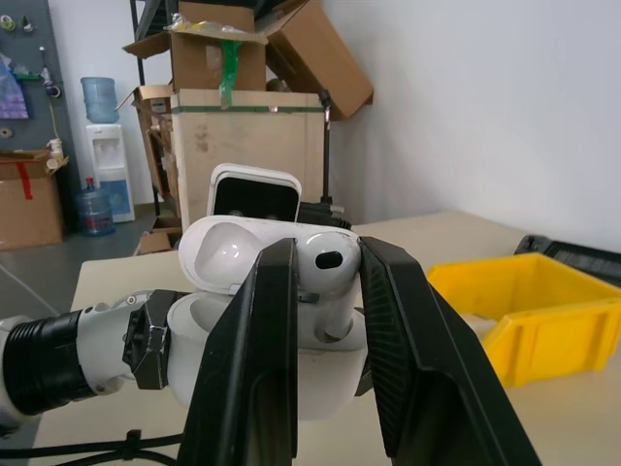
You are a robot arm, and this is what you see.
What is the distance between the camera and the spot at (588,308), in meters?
Roughly 0.338 meters from the viewpoint.

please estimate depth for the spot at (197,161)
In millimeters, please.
Depth: 1019 millimeters.

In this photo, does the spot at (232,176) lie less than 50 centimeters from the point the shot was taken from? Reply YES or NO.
YES

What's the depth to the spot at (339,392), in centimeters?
That's 10.6 centimeters.

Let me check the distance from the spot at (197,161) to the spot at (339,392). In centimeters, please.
Roughly 98.8 centimeters in a straight line.

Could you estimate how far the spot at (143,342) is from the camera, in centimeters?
Looks like 11.7 centimeters.

